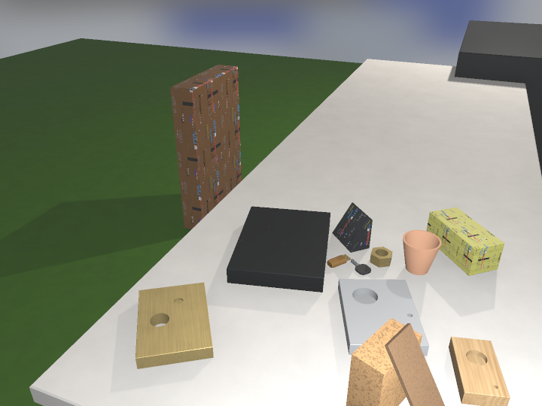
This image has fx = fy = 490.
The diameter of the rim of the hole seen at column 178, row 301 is 1.3 cm.
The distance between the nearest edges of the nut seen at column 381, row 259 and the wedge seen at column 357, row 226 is 2.2 cm.
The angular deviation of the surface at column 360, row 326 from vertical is 90 degrees.
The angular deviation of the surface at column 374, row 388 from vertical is 0 degrees.
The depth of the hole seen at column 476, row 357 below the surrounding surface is 0.7 cm.
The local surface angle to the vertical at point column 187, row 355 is 1 degree.
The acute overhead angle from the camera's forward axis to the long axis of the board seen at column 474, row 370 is 9 degrees.
